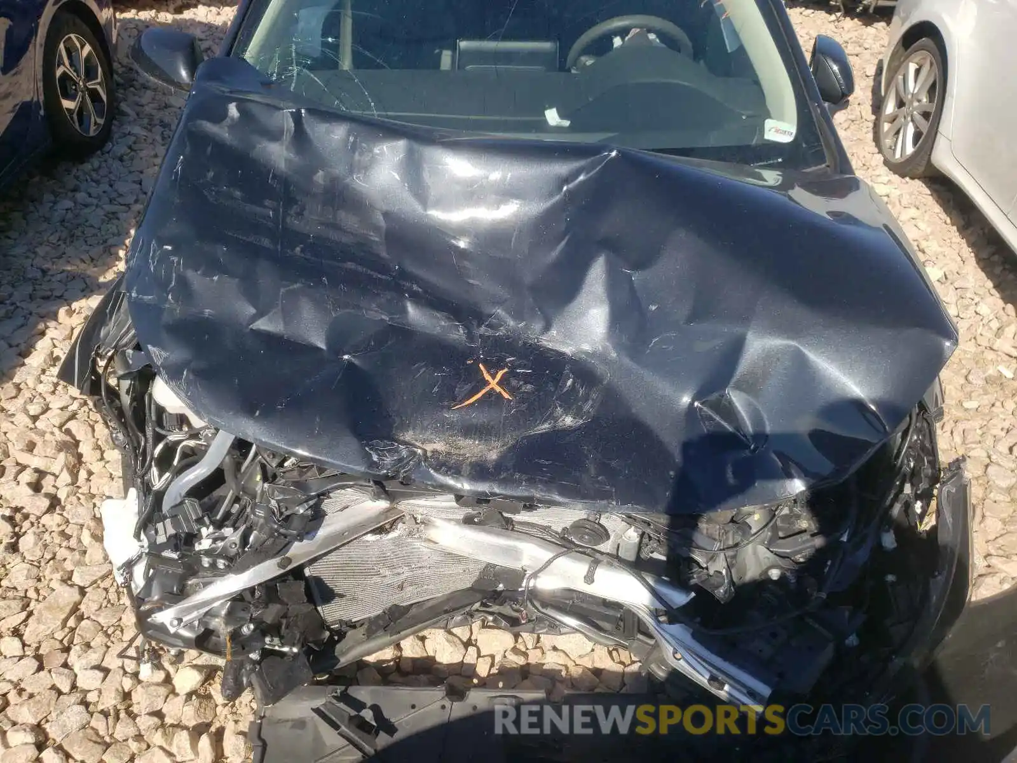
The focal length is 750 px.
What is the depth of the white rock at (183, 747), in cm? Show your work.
Edge pixels: (184, 729), (184, 762)
True span: about 9.9 cm
Apparent span = 762 - 729 = 33 px
Distance from the camera = focal length * true span / apparent span = 750 * 9.9 / 33 = 225.0 cm
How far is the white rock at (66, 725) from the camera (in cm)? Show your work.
Edge pixels: (47, 733), (87, 710)
True span: about 13.5 cm
Apparent span = sqrt((87 - 47)^2 + (733 - 710)^2) = 46 px
Distance from the camera = focal length * true span / apparent span = 750 * 13.5 / 46 = 220.1 cm
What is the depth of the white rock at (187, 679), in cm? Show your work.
Edge pixels: (172, 679), (205, 679)
True span: about 10.2 cm
Apparent span = 205 - 172 = 33 px
Distance from the camera = focal length * true span / apparent span = 750 * 10.2 / 33 = 231.8 cm
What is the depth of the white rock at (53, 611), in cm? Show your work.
Edge pixels: (78, 587), (25, 641)
True span: about 25.3 cm
Apparent span = sqrt((78 - 25)^2 + (641 - 587)^2) = 76 px
Distance from the camera = focal length * true span / apparent span = 750 * 25.3 / 76 = 249.7 cm
